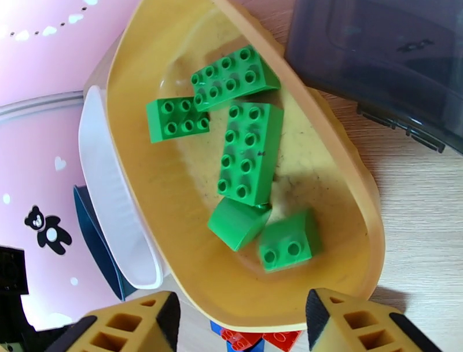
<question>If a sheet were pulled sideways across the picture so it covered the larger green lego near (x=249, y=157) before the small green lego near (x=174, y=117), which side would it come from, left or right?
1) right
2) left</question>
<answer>1</answer>
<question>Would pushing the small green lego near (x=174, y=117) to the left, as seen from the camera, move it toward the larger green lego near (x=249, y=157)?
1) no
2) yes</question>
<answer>1</answer>
